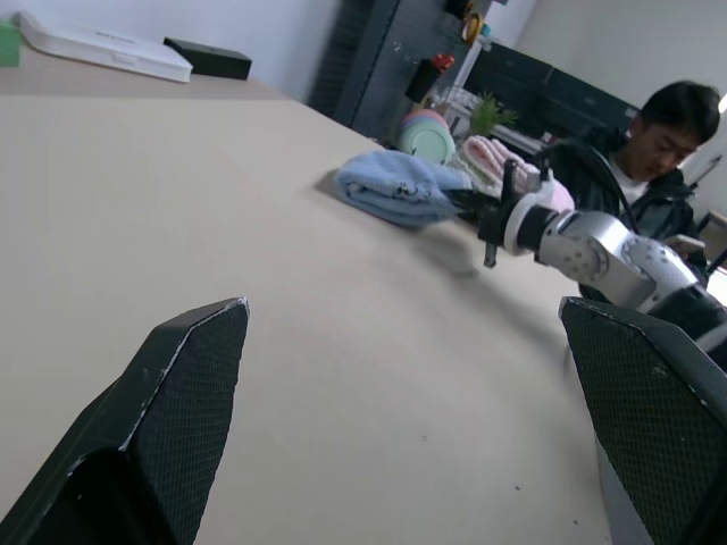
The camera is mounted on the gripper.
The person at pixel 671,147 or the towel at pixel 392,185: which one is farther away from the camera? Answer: The person.
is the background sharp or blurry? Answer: a bit blurry
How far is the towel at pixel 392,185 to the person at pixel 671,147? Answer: Approx. 114 cm.
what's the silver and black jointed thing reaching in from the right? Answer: it's a robot arm with a gripper on its end.
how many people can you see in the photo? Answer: there's one person.
